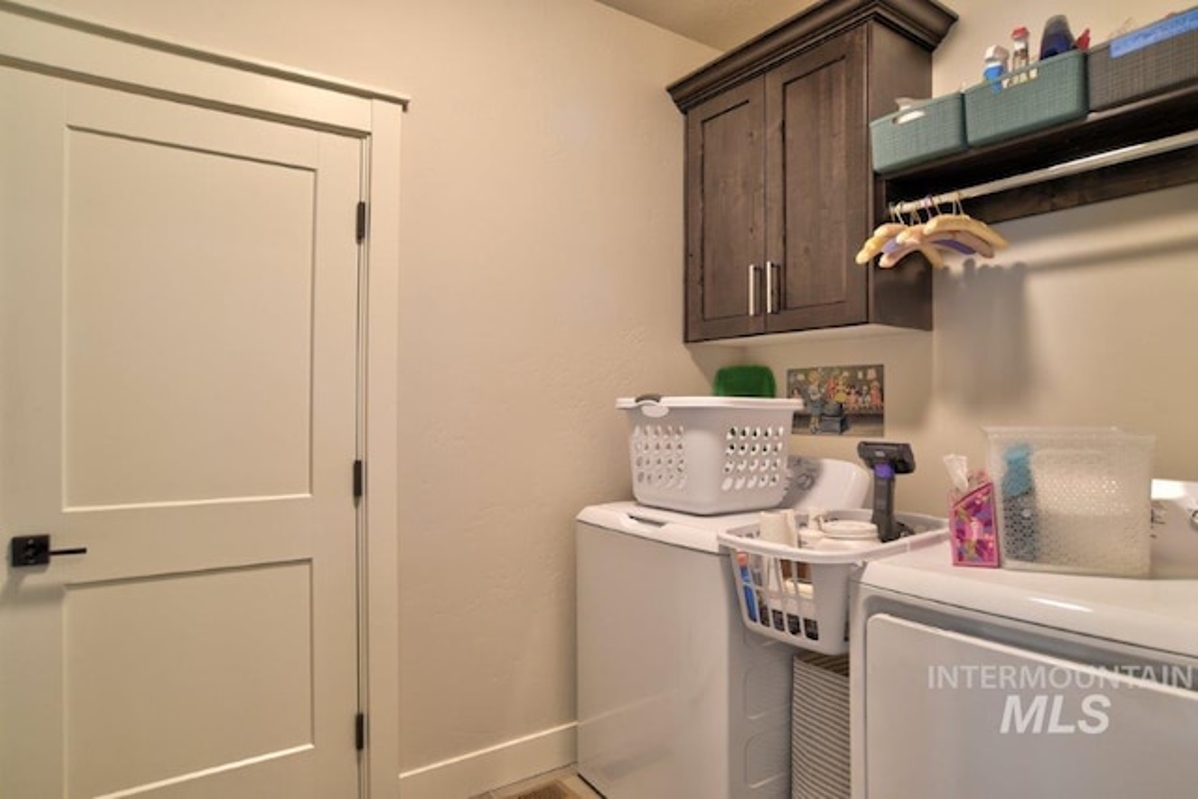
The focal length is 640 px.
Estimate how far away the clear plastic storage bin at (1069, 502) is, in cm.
117.7
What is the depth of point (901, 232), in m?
1.707
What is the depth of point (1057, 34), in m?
1.462
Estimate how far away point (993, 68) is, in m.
1.554
